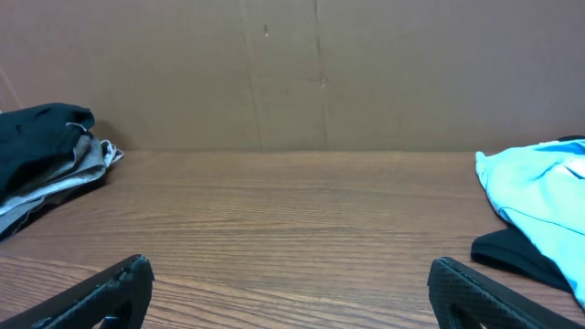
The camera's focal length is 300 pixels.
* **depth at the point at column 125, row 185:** 59.4 centimetres
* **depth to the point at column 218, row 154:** 68.7 centimetres
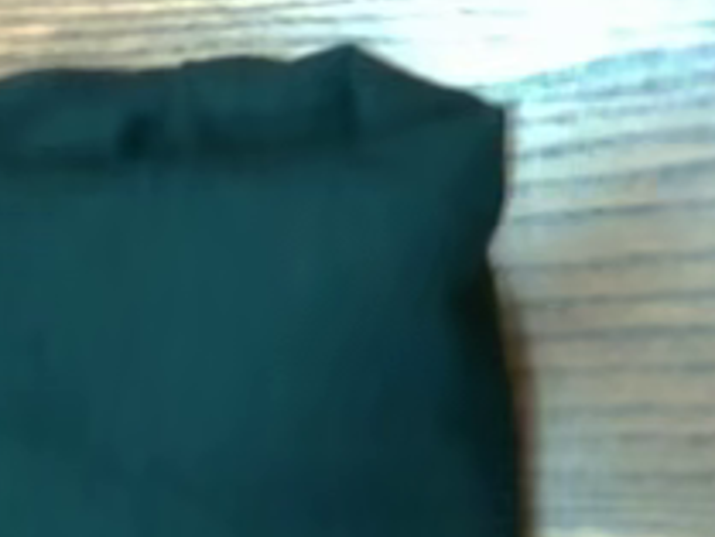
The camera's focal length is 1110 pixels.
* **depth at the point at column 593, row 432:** 28.5 centimetres
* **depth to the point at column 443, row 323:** 28.2 centimetres
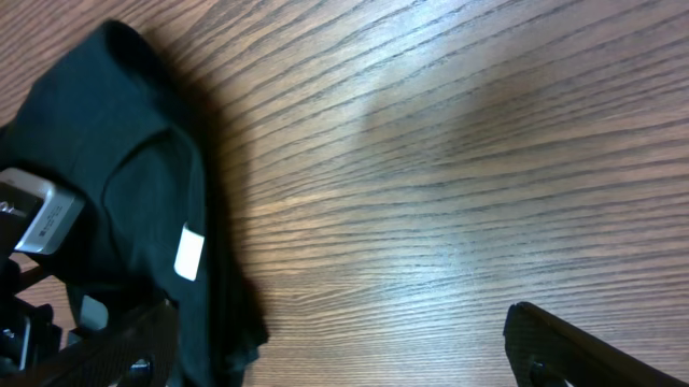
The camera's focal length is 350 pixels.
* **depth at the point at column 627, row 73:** 14.9 centimetres
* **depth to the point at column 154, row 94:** 18.4 centimetres
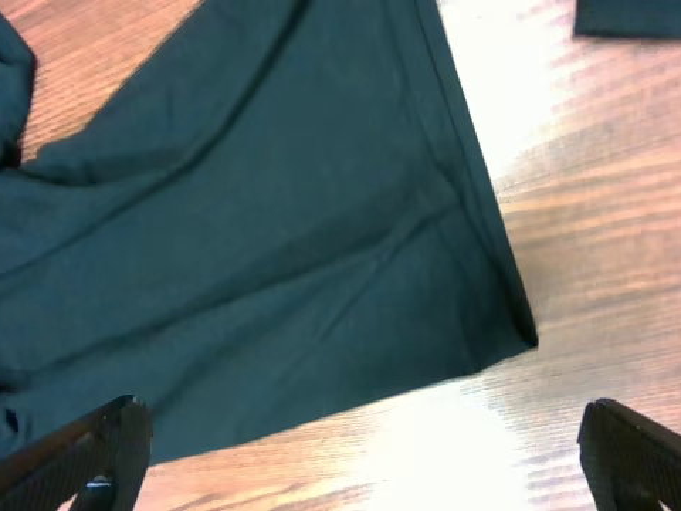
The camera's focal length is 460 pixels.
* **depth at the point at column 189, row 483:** 36.7 centimetres
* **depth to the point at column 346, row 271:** 29.8 centimetres
